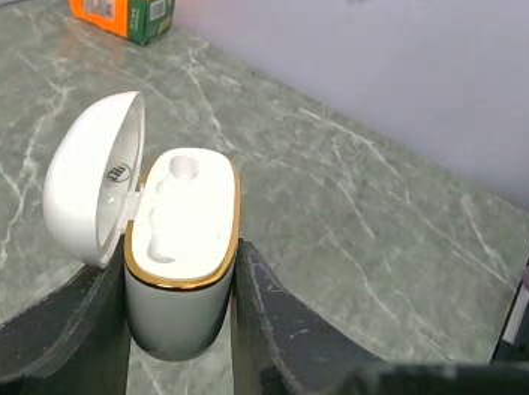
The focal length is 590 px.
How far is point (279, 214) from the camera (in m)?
0.58
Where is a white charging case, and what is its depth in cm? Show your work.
Location: (179, 220)
Endpoints: (77, 118), (225, 304)
Apparent size = sqrt((225 - 77)**2 + (304 - 118)**2) = 238 px
Actual size ~ 5.1 cm
Distance from the camera = focal length * actual size / apparent size = 590 * 5.1 / 238 = 12.6 cm
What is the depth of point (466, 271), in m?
0.57
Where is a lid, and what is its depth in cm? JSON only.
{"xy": [96, 163], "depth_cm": 11.7}
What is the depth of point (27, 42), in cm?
73.4
